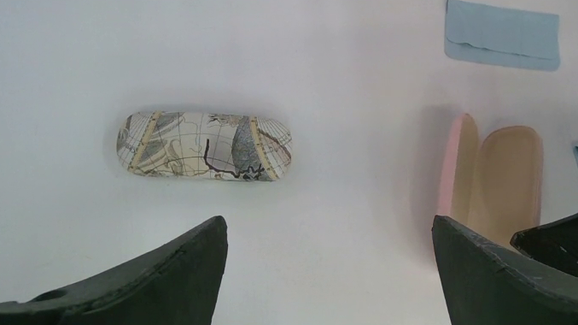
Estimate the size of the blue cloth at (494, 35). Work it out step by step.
Real size ≈ 13.5 cm
Edges: (446, 28), (557, 44)
Size in the image = sqrt((557 - 446)^2 + (44 - 28)^2) = 112 px
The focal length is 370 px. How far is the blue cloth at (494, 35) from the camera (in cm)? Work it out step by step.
Depth = focal length * real size / size in the image = 370 * 13.5 / 112 = 44.6 cm
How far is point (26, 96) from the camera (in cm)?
36.0
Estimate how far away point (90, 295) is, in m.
0.073
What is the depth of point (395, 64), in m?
0.404
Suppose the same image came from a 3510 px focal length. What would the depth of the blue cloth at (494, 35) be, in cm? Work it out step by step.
Depth = focal length * real size / size in the image = 3510 * 13.5 / 112 = 423.1 cm
